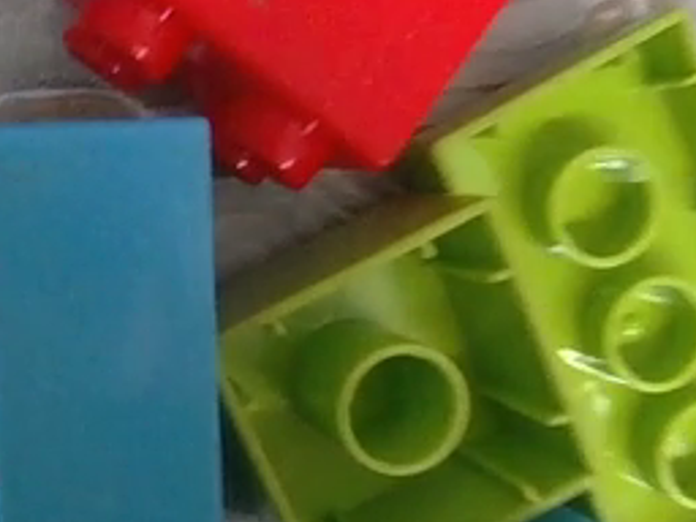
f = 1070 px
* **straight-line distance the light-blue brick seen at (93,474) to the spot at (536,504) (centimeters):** 4.6
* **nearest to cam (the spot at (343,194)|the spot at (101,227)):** spot at (101,227)
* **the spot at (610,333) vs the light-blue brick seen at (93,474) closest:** light-blue brick seen at (93,474)
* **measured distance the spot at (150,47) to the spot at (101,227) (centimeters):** 1.6
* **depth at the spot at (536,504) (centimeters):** 10.9
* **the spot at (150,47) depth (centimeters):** 8.9
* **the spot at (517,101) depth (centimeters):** 11.6
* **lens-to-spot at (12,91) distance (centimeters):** 11.1
